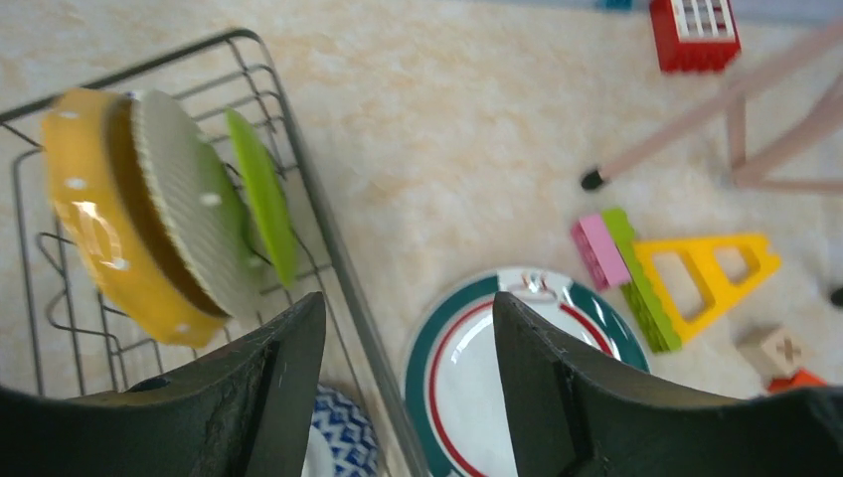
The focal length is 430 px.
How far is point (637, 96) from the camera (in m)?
0.45
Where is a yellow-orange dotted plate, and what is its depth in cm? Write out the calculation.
Position in the image: (138, 272)
Edges: (66, 93), (175, 343)
Size in the image = √((175 − 66)² + (343 − 93)²) = 273 px
Actual size ≈ 16.2 cm
Distance = focal length × actual size / size in the image = 430 × 16.2 / 273 = 25.5 cm
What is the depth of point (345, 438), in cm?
30.2
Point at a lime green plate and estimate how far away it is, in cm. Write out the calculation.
Position in the image: (264, 194)
Edges: (235, 111), (295, 281)
Size in the image = √((295 − 235)² + (281 − 111)²) = 180 px
Actual size ≈ 13.0 cm
Distance = focal length × actual size / size in the image = 430 × 13.0 / 180 = 31.1 cm
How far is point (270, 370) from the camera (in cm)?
9.0
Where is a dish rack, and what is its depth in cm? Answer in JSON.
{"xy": [78, 352], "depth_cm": 39.0}
